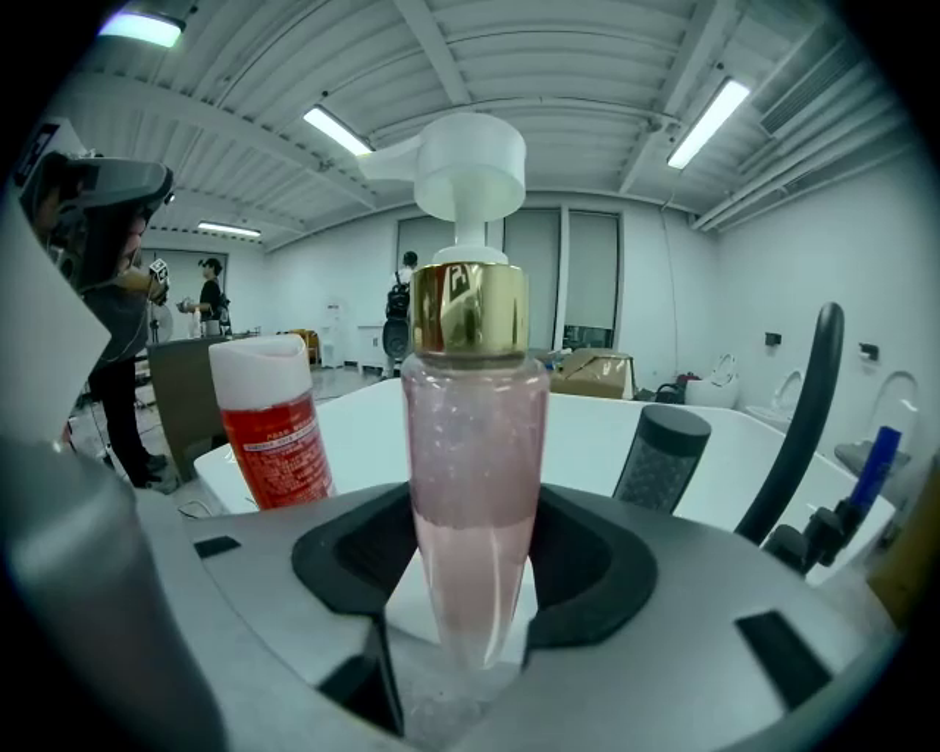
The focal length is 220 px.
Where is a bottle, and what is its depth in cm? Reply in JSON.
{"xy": [475, 389], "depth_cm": 6.6}
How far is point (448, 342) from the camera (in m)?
0.068
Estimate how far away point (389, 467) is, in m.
0.346
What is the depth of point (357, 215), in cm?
333.2
